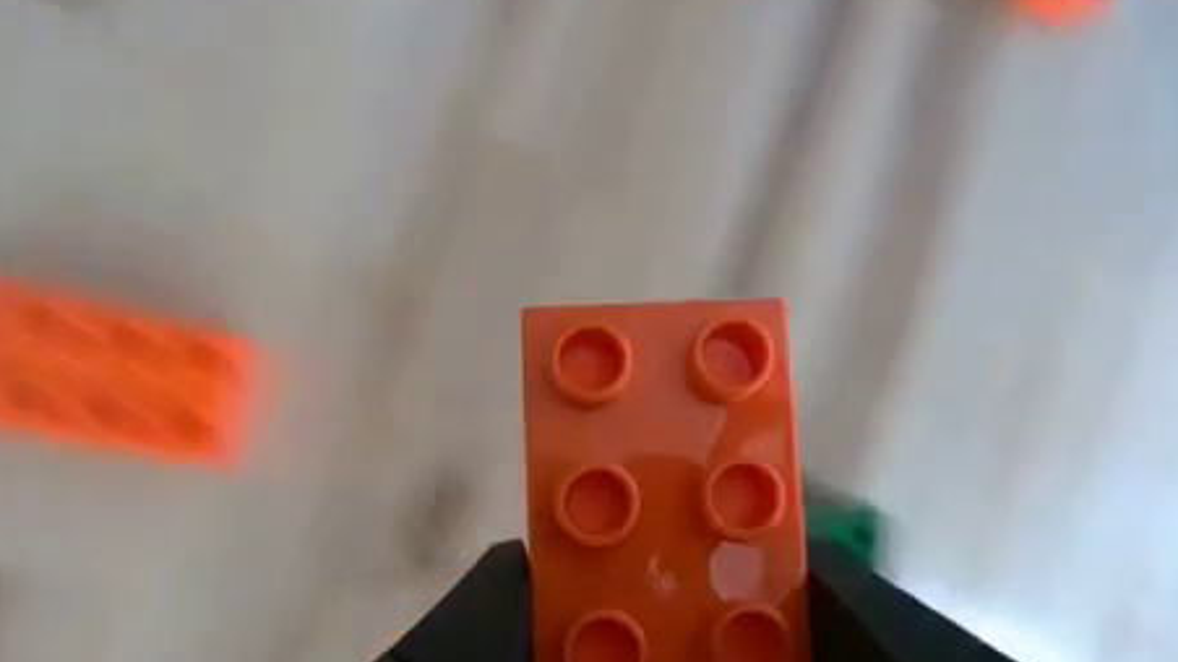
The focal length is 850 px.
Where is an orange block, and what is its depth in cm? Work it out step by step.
Pixel: (655, 564)
Edges: (533, 593), (806, 581)
Span in pixels = √((806 − 533)² + (593 − 581)²) = 273 px
Physical span ≈ 3.0 cm
Distance from the camera = focal length × physical span ÷ span in pixels = 850 × 3.0 ÷ 273 = 9.3 cm
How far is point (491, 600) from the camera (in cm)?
8.8
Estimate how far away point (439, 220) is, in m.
0.228
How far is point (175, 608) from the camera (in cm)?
21.3
